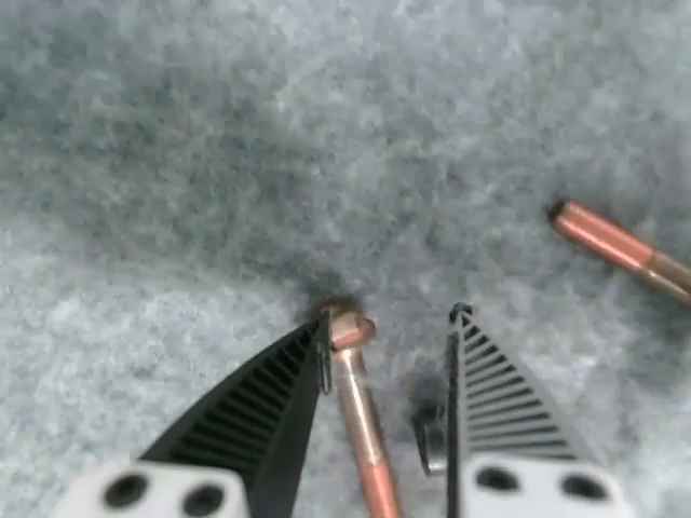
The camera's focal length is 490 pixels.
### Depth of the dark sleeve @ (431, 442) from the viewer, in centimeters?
The camera is 13.8cm from the dark sleeve @ (431, 442).

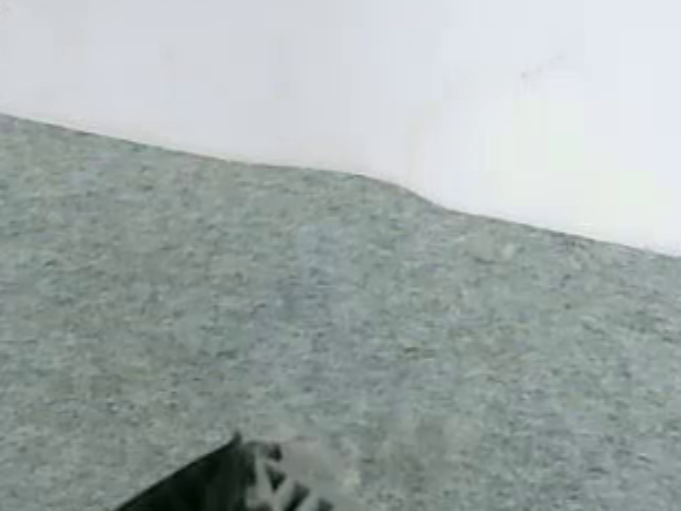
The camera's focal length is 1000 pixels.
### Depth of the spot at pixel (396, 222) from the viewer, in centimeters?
The camera is 44.1cm from the spot at pixel (396, 222).

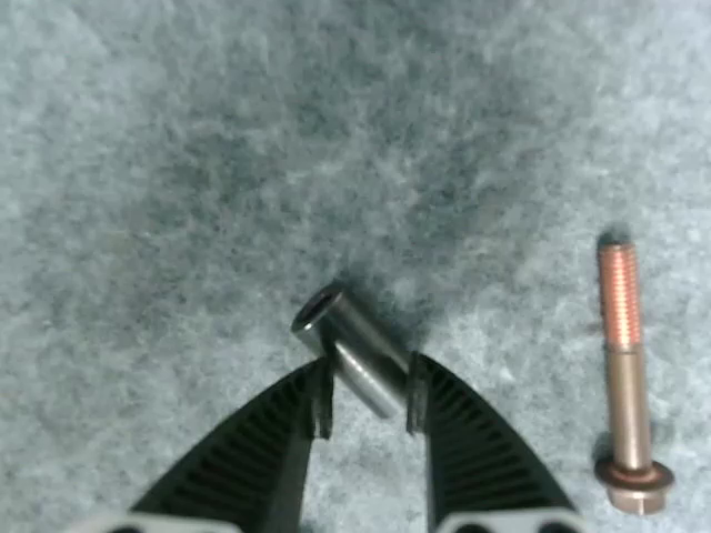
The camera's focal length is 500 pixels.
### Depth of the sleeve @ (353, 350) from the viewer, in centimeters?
The camera is 12.6cm from the sleeve @ (353, 350).

